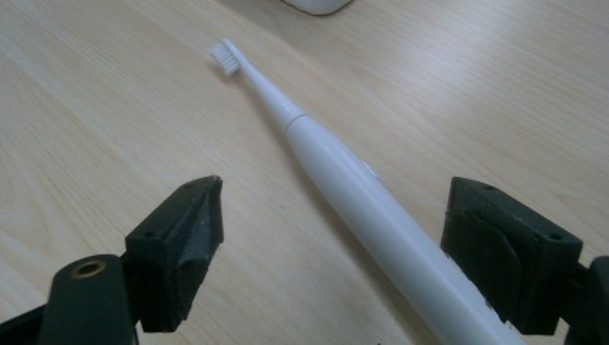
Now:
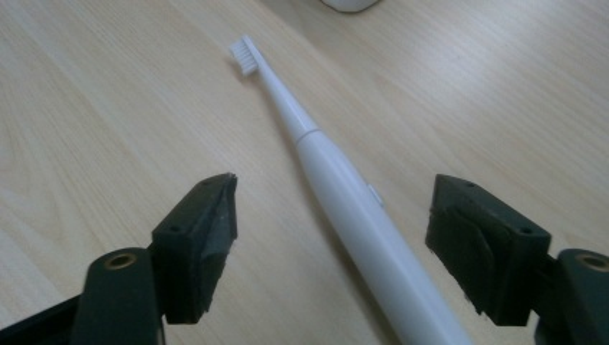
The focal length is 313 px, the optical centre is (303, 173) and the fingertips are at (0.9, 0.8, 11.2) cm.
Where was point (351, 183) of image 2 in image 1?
[344, 160]
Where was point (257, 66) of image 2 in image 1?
[239, 65]
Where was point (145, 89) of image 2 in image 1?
[129, 97]
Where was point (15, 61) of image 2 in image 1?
out of view
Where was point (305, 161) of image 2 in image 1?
[296, 147]
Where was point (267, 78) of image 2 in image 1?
[250, 74]
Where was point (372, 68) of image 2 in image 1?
[350, 61]
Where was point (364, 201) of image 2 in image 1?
[359, 177]
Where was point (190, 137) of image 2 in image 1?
[178, 137]
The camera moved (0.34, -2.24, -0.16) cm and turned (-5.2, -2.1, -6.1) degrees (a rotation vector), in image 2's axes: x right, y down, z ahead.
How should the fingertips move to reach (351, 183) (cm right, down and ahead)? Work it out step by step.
Match in image 1: (344, 160)
Lens distortion: small
Corrected for the turn = (344, 160) rotated by (5.2, 2.1, 6.1) degrees = (359, 136)
Disparity in y = 136 - 183 = -47 px
Pixels from centre = 136 - 173 = -37 px
Depth = (focal length × move down - pixels from centre × move ahead) / disparity = (313 × (-2.24) - (-37) × (-0.16)) / (-47) = (-701.12 - 5.92) / (-47) = -707.04 / (-47) = 15.0 cm
Right of the camera = (x - centre x) × depth / focal length = (351 - 303) × 15.0 / 313 = 2.3 cm
Down from the camera = (y - centre y) × depth / focal length = (183 - 173) × 15.0 / 313 = 0.5 cm
Offset = (right, down, depth) - fingertips = (2.3, 0.5, 15.0) - (0.9, 0.8, 11.2) = (1.4, -0.3, 3.8) cm
Is that point where the fingertips would close? no
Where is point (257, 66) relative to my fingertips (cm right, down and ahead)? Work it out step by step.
Match in image 1: (239, 65)
Lens distortion: small
Corrected for the turn = (239, 65) rotated by (5.2, 2.1, 6.1) degrees = (262, 27)
Disparity in y = 27 - 66 = -39 px
Pixels from centre = 27 - 173 = -146 px
Depth = (focal length × move down - pixels from centre × move ahead) / disparity = (313 × (-2.24) - (-146) × (-0.16)) / (-39) = (-701.12 - 23.36) / (-39) = -724.48 / (-39) = 18.6 cm
Right of the camera = (x - centre x) × depth / focal length = (257 - 303) × 18.6 / 313 = -2.7 cm
Down from the camera = (y - centre y) × depth / focal length = (66 - 173) × 18.6 / 313 = -6.4 cm
Offset = (right, down, depth) - fingertips = (-2.7, -6.4, 18.6) - (0.9, 0.8, 11.2) = (-3.6, -7.2, 7.4) cm
Is that point where the fingertips would close? no
